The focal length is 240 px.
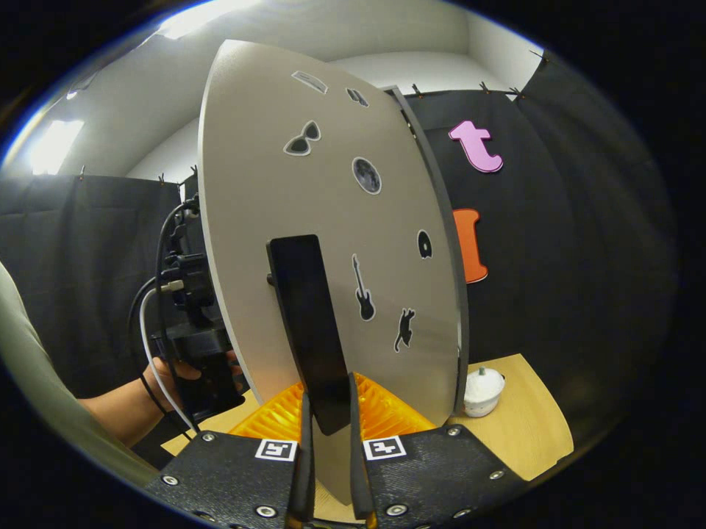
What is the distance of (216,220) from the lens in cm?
10.4

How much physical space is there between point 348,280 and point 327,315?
50 millimetres

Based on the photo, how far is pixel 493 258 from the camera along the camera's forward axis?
71.9 cm

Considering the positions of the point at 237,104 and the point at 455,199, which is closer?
the point at 237,104

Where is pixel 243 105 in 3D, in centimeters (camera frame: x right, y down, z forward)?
(-7.4, -13.2, 11.9)

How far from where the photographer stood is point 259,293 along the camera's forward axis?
0.388 feet

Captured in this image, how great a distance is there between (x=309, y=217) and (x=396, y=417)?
13.8 cm

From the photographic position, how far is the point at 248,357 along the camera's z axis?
107mm

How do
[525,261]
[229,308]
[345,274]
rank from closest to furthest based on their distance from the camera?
[229,308]
[345,274]
[525,261]

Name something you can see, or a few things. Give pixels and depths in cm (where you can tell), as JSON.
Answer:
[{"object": "door", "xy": [325, 220], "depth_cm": 15.6}, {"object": "small white lidded pot", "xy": [482, 391]}, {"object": "wooden table", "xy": [530, 425]}]

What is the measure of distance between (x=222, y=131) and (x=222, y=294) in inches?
4.68

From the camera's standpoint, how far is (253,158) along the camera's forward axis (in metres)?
0.125

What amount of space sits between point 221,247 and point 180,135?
6.730 ft

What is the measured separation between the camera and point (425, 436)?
61 millimetres

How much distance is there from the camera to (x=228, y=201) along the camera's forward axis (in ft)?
0.364

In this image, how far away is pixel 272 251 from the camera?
0.343ft

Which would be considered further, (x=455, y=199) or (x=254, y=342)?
(x=455, y=199)

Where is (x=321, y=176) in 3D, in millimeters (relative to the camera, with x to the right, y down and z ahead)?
(-22, -72, 158)
